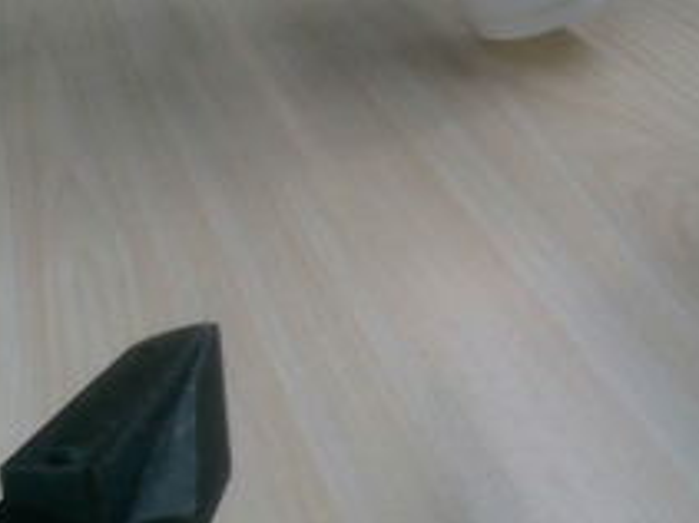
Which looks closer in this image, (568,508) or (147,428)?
(147,428)

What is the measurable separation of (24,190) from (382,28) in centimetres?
16.8

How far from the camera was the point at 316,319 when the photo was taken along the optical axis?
8.81 inches

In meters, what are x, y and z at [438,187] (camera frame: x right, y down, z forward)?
(0.033, -0.026, 0.258)

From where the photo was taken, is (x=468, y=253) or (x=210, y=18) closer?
(x=468, y=253)

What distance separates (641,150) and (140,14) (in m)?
0.256

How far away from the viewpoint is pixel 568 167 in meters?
0.255

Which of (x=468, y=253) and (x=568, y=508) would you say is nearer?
(x=568, y=508)

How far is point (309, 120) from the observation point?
29.7 cm

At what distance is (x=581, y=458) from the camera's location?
0.177m

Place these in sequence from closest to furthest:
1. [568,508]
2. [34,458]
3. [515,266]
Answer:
[34,458]
[568,508]
[515,266]

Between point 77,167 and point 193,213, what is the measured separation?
2.45 inches

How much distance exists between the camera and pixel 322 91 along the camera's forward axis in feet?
1.019

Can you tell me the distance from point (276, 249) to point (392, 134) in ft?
0.233

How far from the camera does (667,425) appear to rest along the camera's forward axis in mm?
179

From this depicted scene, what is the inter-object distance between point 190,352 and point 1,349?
0.566ft

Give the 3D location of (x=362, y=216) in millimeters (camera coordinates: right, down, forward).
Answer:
(5, -15, 253)

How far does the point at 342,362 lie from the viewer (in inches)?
8.30

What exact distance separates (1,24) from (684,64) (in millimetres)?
331

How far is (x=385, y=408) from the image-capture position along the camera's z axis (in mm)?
197

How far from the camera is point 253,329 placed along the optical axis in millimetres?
225

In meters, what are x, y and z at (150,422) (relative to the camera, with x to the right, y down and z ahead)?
(-0.020, 0.017, 0.076)

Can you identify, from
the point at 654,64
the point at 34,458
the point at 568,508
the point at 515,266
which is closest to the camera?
the point at 34,458
